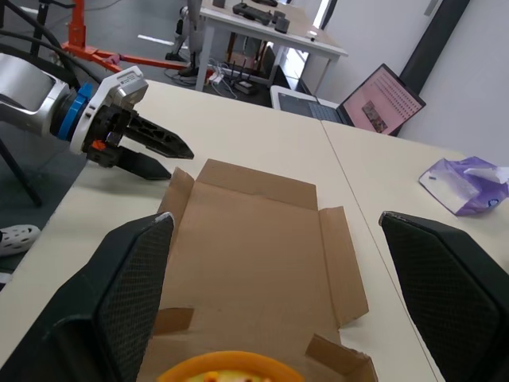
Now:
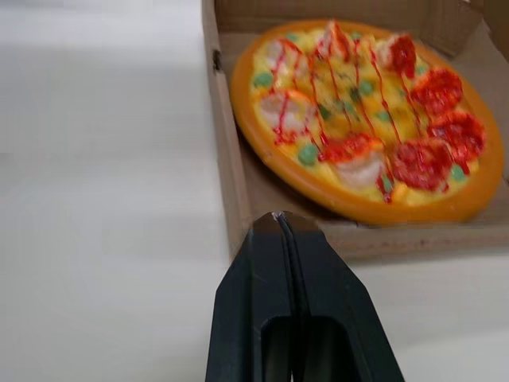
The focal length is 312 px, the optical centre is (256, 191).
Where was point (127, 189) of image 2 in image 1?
out of view
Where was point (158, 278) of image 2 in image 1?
out of view
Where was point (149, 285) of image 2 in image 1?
out of view
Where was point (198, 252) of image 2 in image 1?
out of view
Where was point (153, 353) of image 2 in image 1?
out of view
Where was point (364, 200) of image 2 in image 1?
out of view
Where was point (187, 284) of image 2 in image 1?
out of view
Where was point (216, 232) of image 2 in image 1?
out of view
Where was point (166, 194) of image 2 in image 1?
out of view
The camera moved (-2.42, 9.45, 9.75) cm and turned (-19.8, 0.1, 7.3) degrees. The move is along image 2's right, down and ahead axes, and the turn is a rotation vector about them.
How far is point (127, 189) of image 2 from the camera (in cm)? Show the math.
Match in image 1: out of view, so can't triangulate
Depth by eye ≈ 15.3 cm
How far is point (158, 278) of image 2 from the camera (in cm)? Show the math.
Match in image 1: out of view, so can't triangulate
Depth by eye ≈ 13.2 cm
